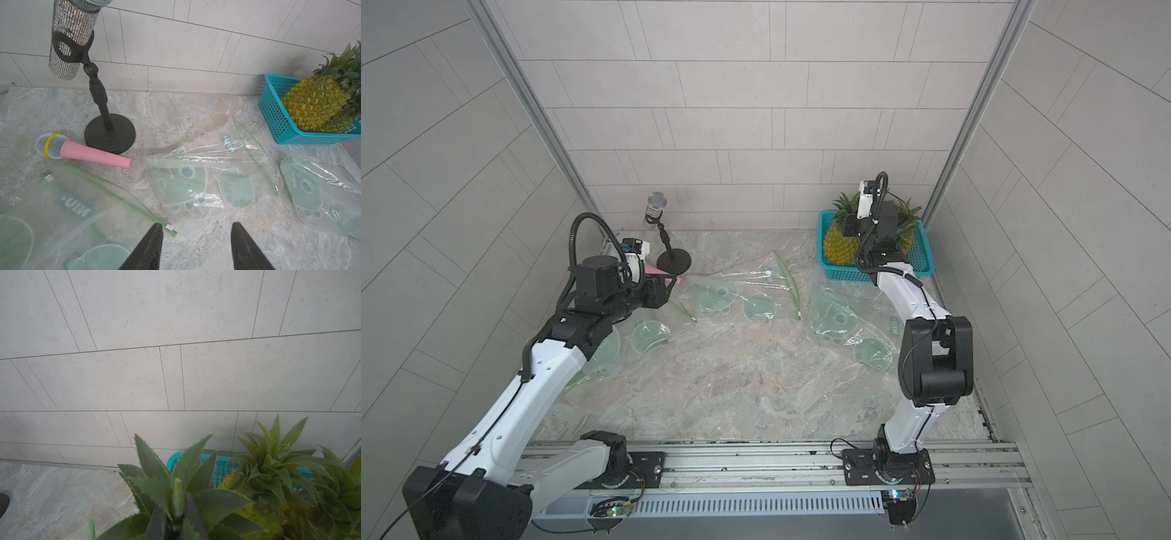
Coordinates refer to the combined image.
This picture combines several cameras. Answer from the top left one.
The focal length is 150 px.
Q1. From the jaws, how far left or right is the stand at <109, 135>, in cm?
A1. 21.0 cm left

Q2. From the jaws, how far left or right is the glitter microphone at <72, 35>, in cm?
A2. 16.0 cm left

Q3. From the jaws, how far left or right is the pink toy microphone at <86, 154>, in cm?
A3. 23.1 cm left

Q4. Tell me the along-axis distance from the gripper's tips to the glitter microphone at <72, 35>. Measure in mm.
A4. 167 mm

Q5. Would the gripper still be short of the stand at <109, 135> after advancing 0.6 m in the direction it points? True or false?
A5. false

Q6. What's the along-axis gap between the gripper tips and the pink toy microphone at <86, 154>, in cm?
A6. 20.5 cm

